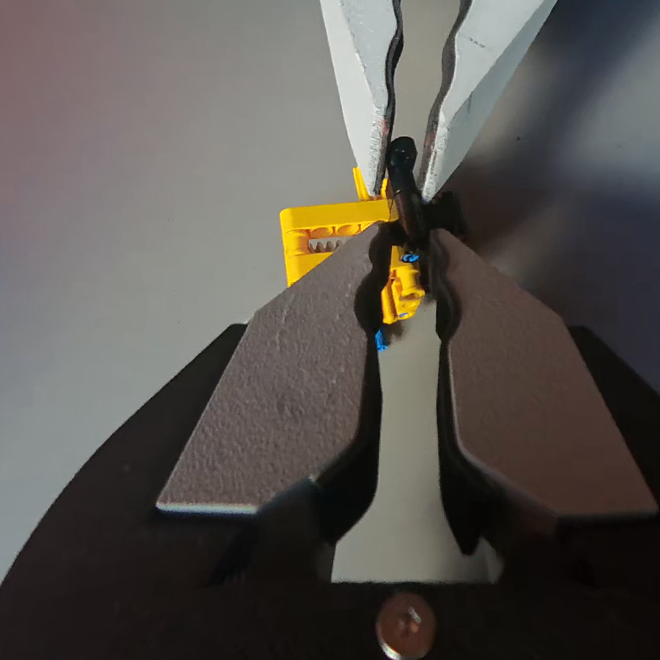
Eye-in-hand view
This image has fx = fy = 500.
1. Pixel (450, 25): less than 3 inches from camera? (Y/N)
N.
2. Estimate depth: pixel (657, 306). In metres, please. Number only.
0.147
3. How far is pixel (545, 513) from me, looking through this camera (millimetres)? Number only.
63
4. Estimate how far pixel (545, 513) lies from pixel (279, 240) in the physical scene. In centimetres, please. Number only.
15.3
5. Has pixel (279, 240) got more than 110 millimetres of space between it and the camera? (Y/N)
Y.
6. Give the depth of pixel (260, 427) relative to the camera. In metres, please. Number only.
0.080
